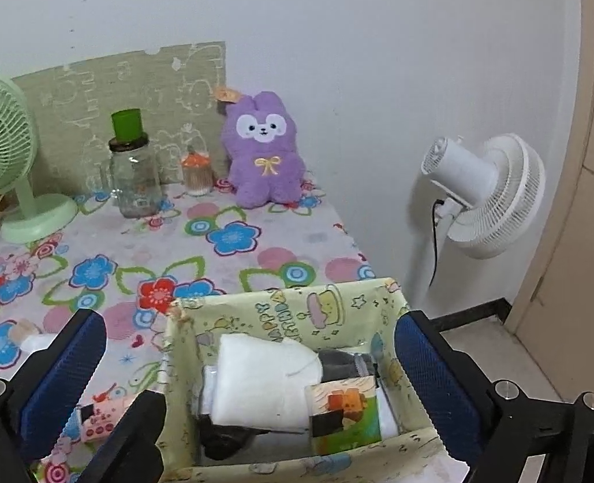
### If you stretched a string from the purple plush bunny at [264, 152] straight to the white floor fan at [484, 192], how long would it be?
459 mm

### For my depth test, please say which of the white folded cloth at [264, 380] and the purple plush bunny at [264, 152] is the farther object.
The purple plush bunny

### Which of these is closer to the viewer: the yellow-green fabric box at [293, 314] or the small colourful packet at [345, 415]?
The small colourful packet

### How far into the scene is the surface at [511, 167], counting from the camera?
623 mm

